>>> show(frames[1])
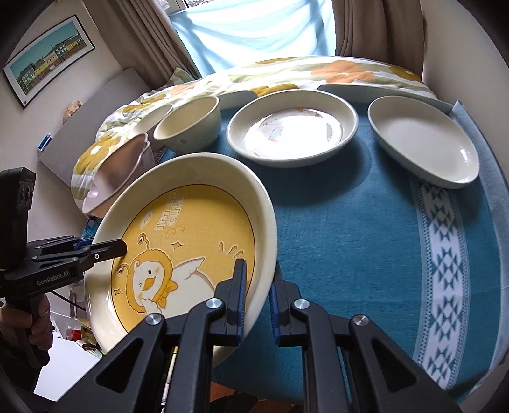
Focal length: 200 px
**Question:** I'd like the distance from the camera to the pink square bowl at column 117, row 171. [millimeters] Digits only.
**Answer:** 294

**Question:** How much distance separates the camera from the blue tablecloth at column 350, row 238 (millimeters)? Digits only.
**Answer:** 156

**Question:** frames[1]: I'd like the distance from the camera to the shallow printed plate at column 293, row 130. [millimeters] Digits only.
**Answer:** 240

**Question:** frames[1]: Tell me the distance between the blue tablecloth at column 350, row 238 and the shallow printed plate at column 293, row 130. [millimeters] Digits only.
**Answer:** 162

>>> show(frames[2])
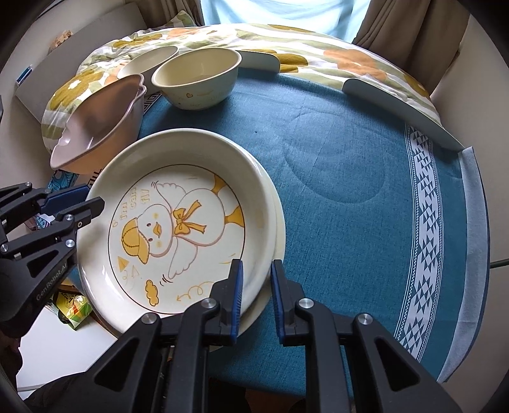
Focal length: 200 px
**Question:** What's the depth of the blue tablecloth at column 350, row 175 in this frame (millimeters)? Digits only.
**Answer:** 181

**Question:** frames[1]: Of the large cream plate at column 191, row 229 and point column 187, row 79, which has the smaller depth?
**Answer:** large cream plate at column 191, row 229

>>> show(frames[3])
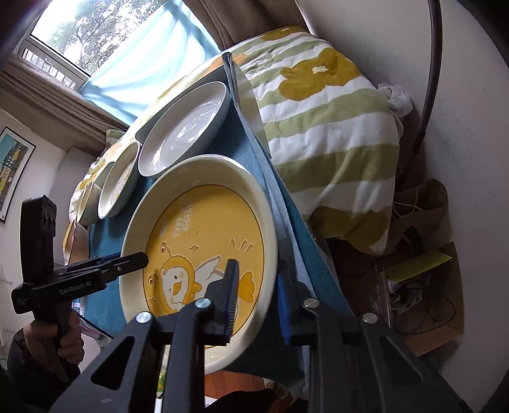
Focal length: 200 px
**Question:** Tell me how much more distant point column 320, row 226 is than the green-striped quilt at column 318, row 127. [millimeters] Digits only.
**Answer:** 87

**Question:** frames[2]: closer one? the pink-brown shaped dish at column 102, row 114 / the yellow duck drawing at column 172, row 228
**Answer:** yellow duck drawing

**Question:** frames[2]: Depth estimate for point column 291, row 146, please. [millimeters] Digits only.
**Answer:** 191

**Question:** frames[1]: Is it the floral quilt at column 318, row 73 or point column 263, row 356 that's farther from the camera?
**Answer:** floral quilt at column 318, row 73

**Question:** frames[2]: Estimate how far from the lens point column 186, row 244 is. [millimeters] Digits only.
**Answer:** 140

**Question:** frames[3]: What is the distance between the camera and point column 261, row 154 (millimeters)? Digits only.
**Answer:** 128

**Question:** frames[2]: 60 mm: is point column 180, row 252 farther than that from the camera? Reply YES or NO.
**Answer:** YES

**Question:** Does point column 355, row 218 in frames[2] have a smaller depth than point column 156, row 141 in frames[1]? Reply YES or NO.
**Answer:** YES

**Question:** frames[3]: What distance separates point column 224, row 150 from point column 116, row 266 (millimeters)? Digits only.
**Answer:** 163

